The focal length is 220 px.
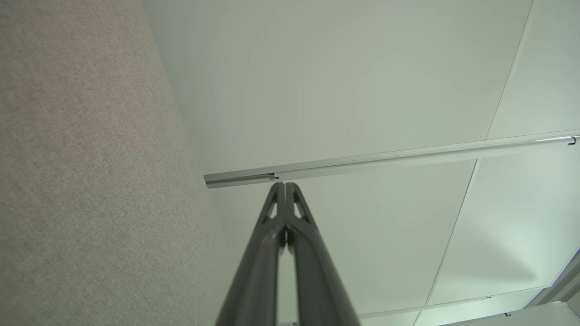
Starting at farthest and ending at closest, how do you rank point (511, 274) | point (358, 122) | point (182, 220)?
point (511, 274), point (358, 122), point (182, 220)

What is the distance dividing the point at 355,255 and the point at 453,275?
25.44 inches

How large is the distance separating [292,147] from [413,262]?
89.0cm

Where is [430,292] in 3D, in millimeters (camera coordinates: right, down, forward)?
(821, 714, 1266)

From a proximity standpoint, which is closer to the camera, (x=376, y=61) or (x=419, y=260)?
(x=376, y=61)

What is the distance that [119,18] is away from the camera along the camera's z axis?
0.794 feet

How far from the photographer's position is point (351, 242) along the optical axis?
0.979 meters

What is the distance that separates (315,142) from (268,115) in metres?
0.175

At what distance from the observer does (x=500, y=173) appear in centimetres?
83.4

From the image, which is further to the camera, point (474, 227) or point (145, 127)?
point (474, 227)

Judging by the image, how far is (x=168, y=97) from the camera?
0.348 metres

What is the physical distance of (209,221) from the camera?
43.3 centimetres

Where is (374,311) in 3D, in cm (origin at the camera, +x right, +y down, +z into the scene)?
(50.6, 84.2, 130.6)

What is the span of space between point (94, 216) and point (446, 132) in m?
0.900

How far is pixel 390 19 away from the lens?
55.6 cm

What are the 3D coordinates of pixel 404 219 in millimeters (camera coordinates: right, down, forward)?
(485, 205, 930)

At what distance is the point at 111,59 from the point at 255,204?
0.677 metres

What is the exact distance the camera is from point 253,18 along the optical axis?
1.764 feet

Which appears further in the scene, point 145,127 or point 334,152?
point 334,152

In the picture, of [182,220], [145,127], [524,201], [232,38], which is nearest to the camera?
[145,127]

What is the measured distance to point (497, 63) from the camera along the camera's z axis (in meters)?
0.623

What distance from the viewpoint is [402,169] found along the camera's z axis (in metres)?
0.803

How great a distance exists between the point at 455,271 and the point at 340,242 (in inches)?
29.31
